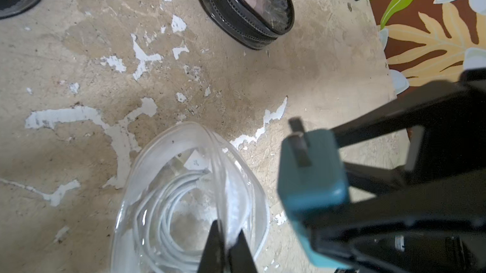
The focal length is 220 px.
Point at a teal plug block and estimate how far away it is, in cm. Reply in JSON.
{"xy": [312, 187], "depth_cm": 8.3}
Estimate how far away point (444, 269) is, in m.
0.079
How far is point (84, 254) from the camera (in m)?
0.120
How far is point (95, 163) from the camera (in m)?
0.131
